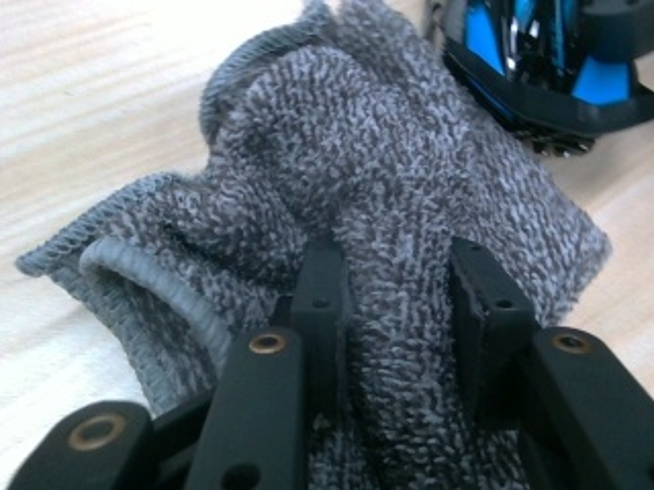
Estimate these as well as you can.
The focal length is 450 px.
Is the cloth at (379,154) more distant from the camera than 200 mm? no
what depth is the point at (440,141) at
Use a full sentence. In camera coordinates, the point at (440,141) has a depth of 97 mm.
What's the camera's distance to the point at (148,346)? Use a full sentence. The camera depth at the point at (148,346) is 91 mm.
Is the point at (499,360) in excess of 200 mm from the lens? no
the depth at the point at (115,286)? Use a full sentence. The distance from the camera to the point at (115,286) comes out to 90 mm.
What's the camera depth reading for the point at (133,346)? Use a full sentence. The camera sees the point at (133,346) at a depth of 91 mm.
